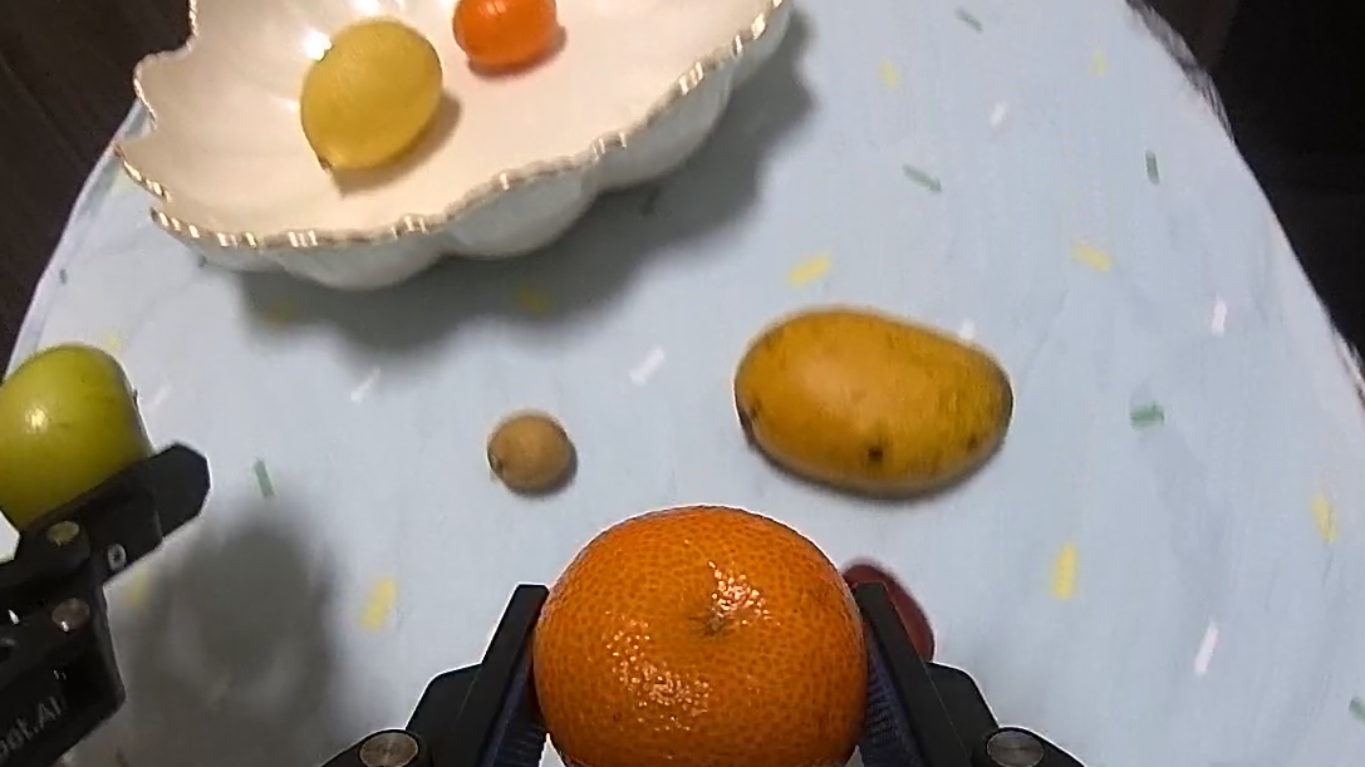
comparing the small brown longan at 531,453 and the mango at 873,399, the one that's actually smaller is the small brown longan.
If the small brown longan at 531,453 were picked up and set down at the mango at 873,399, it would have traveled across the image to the right.
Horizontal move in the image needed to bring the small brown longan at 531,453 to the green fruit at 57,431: left.
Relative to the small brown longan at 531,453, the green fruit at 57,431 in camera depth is closer.
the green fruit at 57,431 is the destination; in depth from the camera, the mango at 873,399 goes closer
